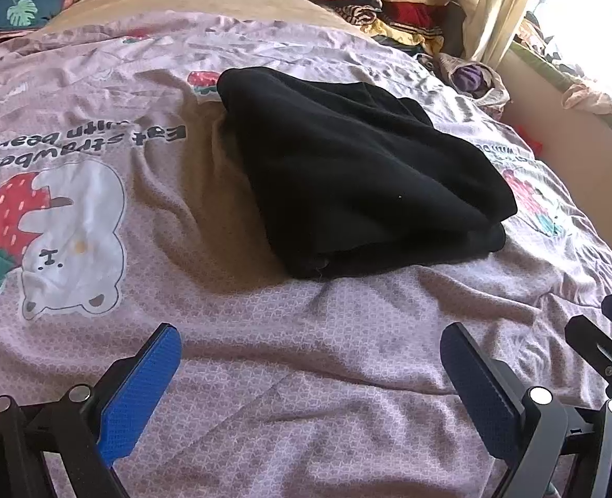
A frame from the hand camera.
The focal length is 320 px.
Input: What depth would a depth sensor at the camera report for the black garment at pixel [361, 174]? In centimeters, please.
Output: 18.0 centimetres.
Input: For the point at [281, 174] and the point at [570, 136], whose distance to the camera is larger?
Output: The point at [570, 136].
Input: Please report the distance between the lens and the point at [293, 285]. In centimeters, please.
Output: 18.5 centimetres.
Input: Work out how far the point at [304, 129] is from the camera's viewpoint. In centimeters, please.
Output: 20.4 centimetres.
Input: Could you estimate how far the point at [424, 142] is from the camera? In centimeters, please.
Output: 24.2 centimetres.
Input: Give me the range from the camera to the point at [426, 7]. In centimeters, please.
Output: 134.3 centimetres.
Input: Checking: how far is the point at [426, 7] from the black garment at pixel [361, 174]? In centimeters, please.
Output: 187.8 centimetres.
